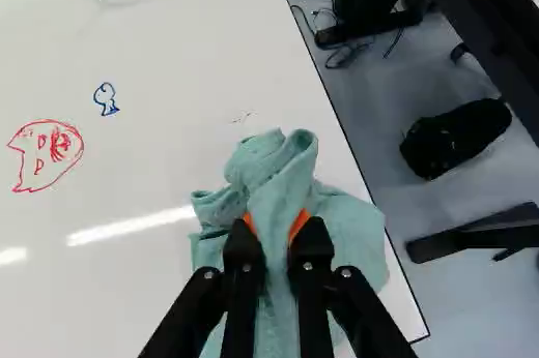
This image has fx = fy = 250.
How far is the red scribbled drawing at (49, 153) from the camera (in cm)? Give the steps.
Real size: about 7.9 cm
Edges: (22, 157), (83, 150)
Apparent size = sqrt((83 - 22)^2 + (157 - 150)^2) = 61 px
Depth = focal length * real size / apparent size = 250 * 7.9 / 61 = 32.4 cm
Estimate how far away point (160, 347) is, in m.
0.091
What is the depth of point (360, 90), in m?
1.241
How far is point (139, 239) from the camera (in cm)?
27.2
